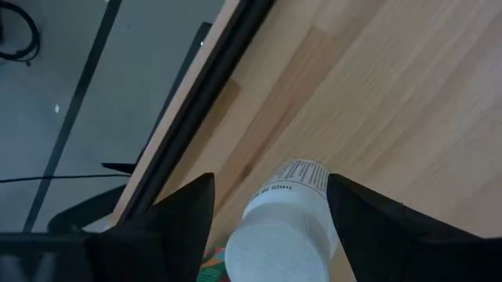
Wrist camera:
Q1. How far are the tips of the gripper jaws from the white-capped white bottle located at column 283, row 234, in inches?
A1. 0.8

